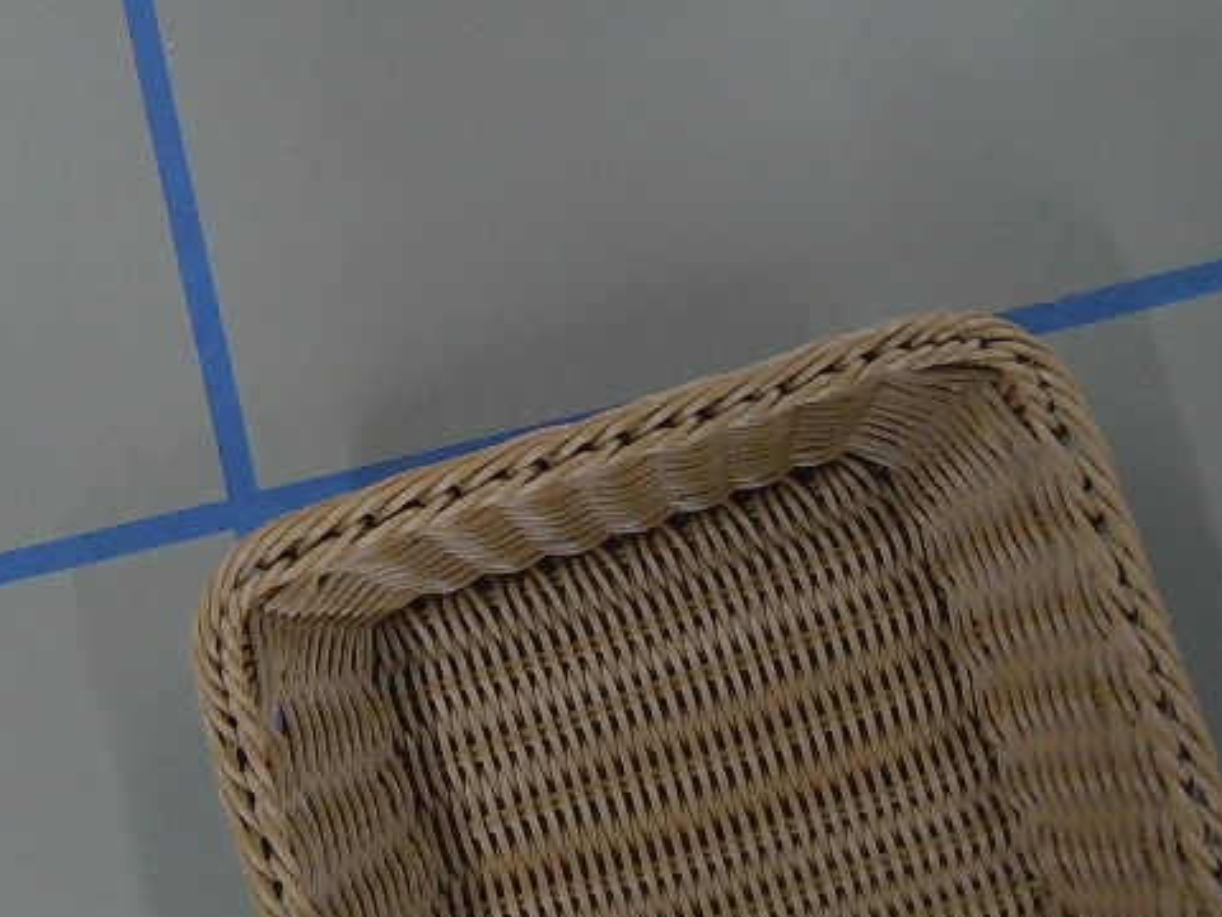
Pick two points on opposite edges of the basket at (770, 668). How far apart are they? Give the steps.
Physical span ≈ 25.5 cm
Opposite edges: (197, 647), (1172, 644)
Span in pixels = √((1172 - 197)² + (647 - 644)²) = 975 px
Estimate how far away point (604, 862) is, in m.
0.356
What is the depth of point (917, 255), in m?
0.388
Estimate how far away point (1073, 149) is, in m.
0.390
